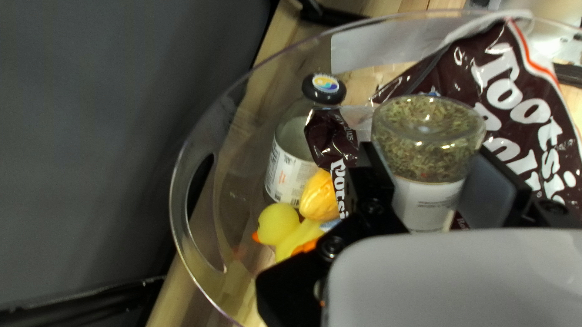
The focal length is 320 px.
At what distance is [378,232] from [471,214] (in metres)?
0.066

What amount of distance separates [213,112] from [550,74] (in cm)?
26.8

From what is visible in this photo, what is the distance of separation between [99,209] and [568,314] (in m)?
0.392

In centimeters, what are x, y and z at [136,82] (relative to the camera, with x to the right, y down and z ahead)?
(-15.6, -8.6, 32.5)

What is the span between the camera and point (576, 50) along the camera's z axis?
0.443 m

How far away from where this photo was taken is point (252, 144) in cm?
35.3

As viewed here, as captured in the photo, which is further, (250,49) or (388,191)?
(250,49)

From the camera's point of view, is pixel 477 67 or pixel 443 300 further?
pixel 477 67

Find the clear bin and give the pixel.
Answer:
[175,194]

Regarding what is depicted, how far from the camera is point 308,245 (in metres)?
0.286

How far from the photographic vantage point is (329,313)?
68mm

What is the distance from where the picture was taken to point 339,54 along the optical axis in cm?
30.4

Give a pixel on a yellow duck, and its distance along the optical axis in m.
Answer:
(278, 222), 0.337 m

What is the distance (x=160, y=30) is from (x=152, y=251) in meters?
0.314

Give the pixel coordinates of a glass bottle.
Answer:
[289,166]

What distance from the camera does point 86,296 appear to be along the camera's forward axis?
38.3 cm

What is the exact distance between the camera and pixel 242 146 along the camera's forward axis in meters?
0.341

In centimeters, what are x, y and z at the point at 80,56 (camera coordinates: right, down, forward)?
(-17.1, -9.0, 26.1)

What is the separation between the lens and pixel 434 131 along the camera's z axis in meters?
0.129
